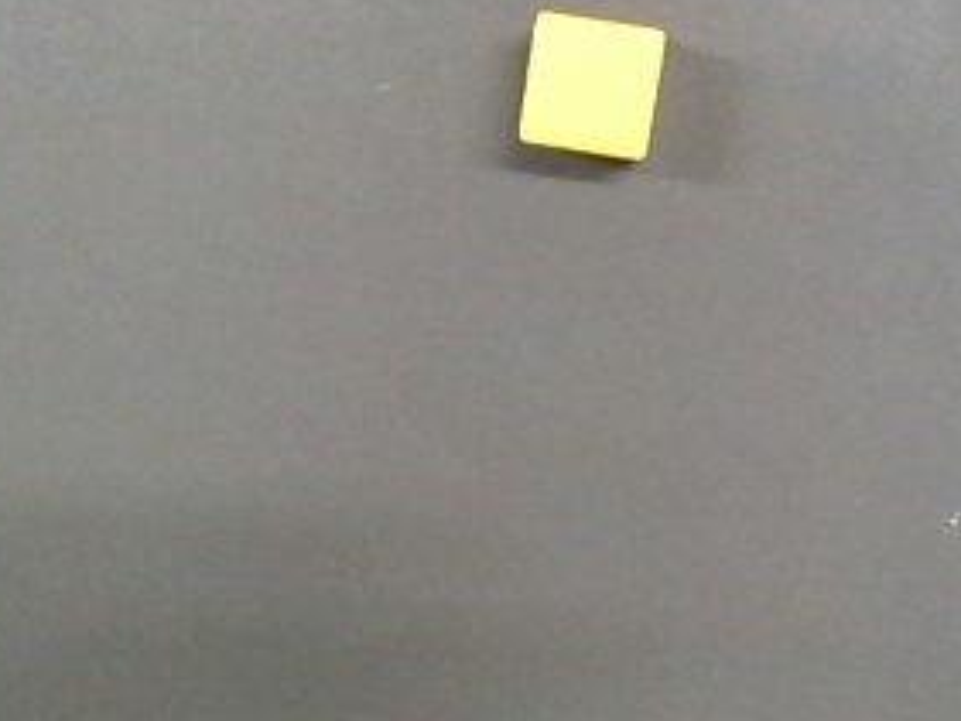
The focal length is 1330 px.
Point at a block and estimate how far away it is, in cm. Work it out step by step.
Location: (596, 73)
Edge pixels: (580, 153), (603, 22)
Apparent span = sqrt((603 - 580)^2 + (153 - 22)^2) = 133 px
True span: about 5.0 cm
Depth = focal length * true span / apparent span = 1330 * 5.0 / 133 = 50.0 cm
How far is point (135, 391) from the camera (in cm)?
59.1
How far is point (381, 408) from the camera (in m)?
0.58
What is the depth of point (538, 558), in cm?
59.0
